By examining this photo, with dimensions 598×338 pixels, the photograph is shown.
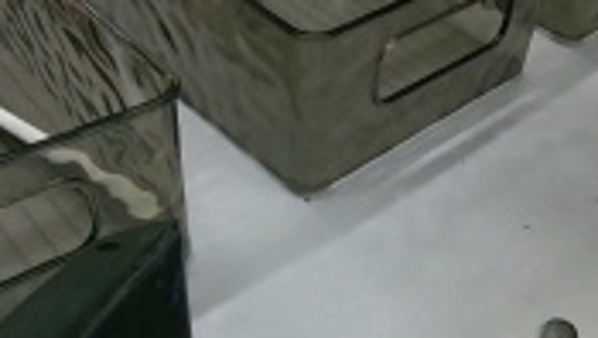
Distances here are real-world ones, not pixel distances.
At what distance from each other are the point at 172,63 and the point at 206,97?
0.025 m

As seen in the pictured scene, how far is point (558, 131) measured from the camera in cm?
33.8

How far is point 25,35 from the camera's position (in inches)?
13.24

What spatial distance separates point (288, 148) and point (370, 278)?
2.34 inches

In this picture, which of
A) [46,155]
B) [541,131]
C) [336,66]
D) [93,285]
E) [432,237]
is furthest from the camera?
[541,131]

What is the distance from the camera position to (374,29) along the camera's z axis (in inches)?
10.45

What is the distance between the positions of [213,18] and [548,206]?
0.507ft

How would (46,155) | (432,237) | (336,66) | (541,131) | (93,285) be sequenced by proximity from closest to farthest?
(93,285) < (46,155) < (336,66) < (432,237) < (541,131)

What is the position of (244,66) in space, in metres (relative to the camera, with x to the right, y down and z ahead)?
(-0.019, -0.038, 0.289)

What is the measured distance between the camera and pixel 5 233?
0.934 ft

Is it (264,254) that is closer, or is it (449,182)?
(264,254)

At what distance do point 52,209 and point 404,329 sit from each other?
0.459ft

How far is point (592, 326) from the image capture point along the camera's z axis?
10.10 inches

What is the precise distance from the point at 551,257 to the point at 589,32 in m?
0.169

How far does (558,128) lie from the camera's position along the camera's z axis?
0.340 m

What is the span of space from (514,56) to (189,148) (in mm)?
159

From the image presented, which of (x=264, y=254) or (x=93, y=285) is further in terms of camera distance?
(x=264, y=254)

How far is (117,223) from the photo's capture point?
0.798 ft

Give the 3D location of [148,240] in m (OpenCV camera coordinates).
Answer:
(-0.018, 0.009, 0.092)

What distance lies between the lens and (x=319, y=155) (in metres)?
0.290

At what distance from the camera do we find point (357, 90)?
28.1cm

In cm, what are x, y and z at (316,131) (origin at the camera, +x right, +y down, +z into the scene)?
(0.7, -1.4, 28.1)

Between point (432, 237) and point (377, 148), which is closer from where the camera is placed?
point (432, 237)
